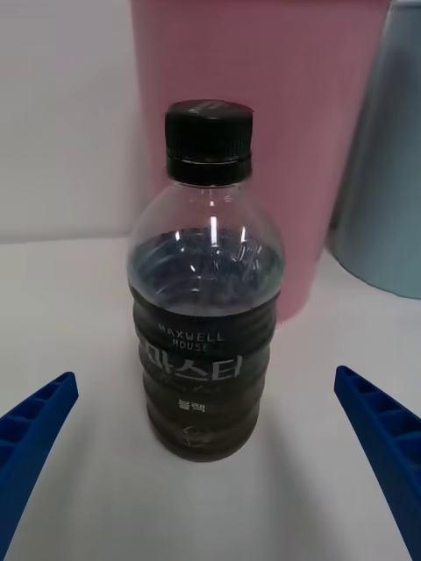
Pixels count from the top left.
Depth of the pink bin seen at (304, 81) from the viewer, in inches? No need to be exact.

7 in

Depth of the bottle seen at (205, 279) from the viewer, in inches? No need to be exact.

5 in

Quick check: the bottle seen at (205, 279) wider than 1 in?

yes

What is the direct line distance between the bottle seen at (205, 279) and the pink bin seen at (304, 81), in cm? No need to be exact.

13 cm

